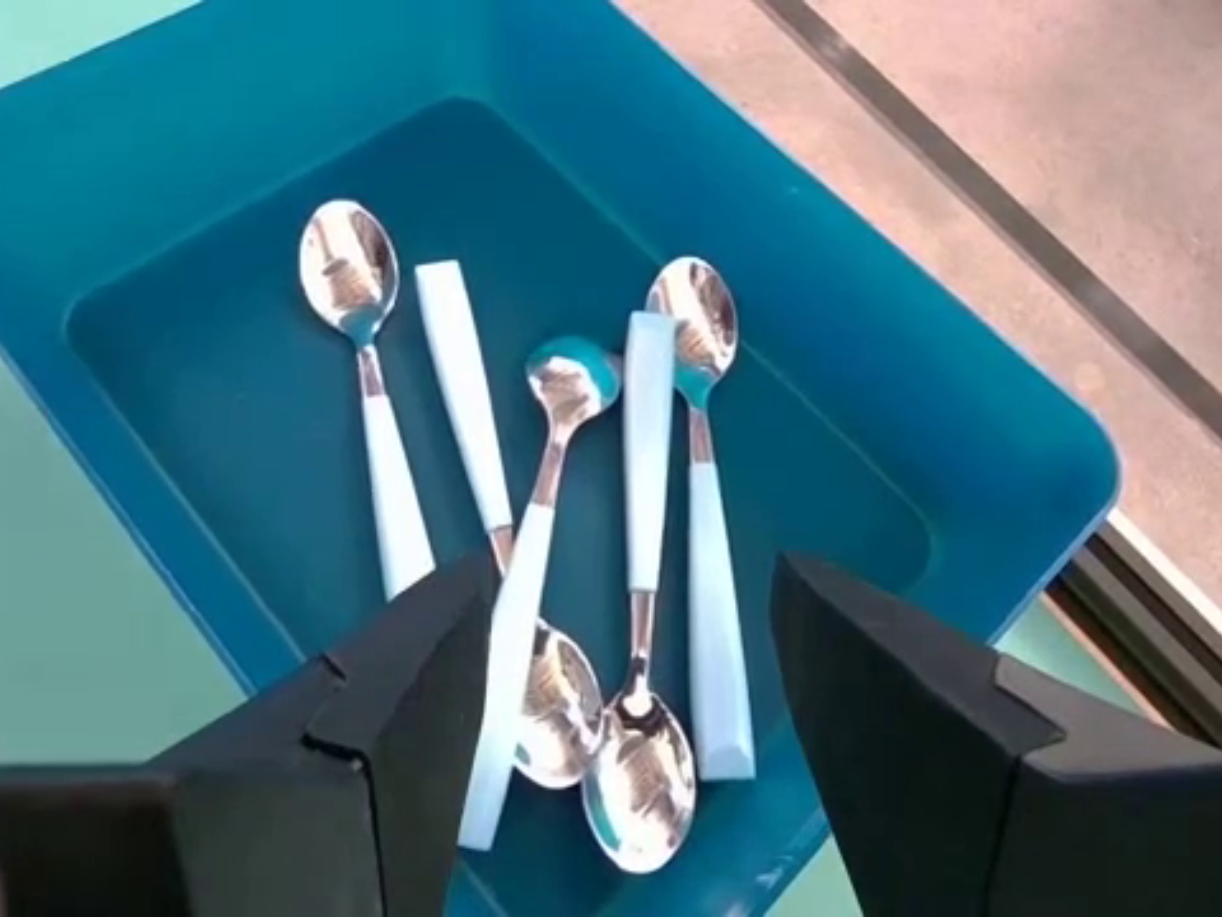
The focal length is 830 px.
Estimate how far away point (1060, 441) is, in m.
0.207
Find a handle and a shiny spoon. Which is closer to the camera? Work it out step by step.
Handle: pixel (530, 559), depth: about 22.8 cm
Shiny spoon: pixel (642, 773), depth: about 20.6 cm
Depths: 20.6 < 22.8
Answer: shiny spoon
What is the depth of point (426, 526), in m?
0.240
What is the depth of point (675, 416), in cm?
26.3
